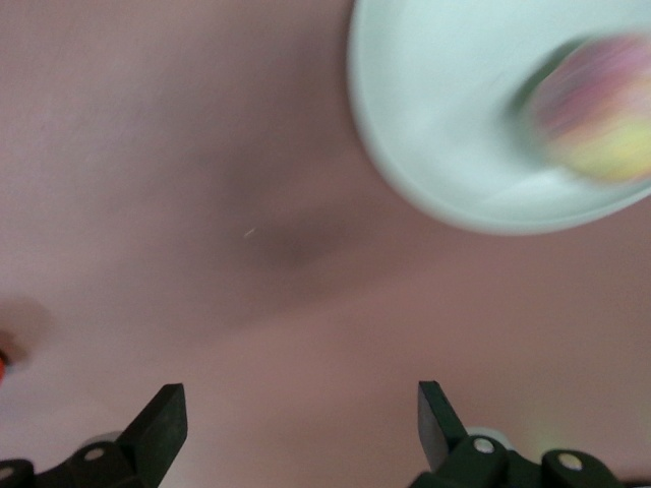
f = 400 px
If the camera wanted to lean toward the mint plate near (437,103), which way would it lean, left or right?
right
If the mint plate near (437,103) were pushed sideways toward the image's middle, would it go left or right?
left
